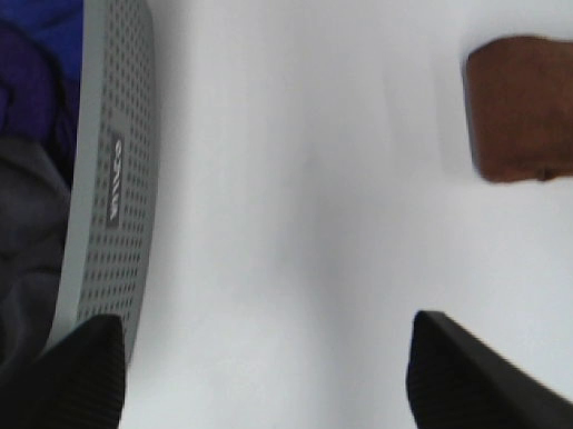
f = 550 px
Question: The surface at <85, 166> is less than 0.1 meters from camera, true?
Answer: Nope.

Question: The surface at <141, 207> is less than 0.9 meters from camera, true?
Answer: Yep.

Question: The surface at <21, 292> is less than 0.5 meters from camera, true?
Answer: Yep.

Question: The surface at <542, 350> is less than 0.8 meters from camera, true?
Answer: Yep.

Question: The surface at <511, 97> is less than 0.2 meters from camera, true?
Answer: Nope.

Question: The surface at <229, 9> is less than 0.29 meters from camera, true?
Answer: Nope.

